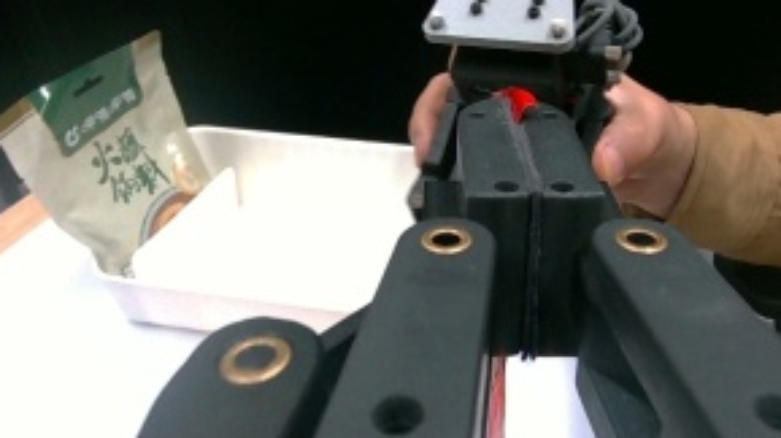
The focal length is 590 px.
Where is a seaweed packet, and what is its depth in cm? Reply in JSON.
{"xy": [93, 139], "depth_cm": 38.3}
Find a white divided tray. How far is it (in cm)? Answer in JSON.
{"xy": [274, 250], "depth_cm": 48.4}
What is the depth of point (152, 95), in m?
0.423
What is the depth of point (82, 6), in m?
1.180
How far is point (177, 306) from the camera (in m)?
0.387
